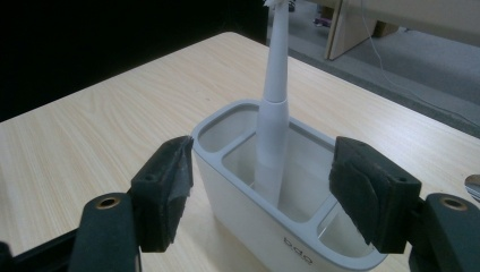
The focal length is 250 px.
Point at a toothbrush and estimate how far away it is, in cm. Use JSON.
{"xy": [272, 121], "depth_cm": 16.6}
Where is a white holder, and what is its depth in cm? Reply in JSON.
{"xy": [302, 236], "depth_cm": 13.5}
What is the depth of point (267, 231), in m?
0.166
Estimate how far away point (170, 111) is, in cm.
39.1
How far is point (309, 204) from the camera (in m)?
0.241
